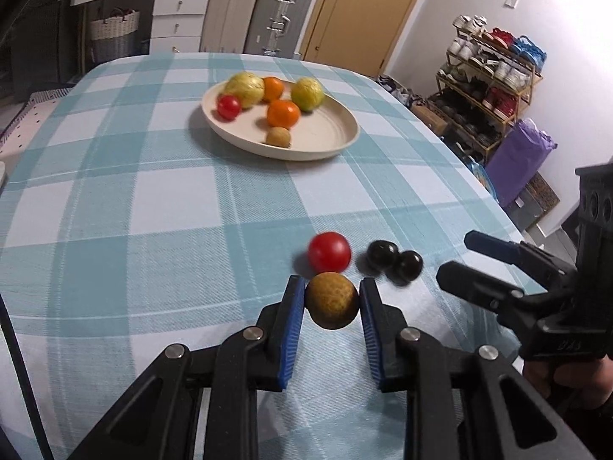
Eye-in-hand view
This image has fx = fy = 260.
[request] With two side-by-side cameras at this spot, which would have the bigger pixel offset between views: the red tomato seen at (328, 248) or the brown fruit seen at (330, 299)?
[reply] the brown fruit
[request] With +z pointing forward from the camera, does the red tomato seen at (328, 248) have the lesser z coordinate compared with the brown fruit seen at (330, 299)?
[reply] no
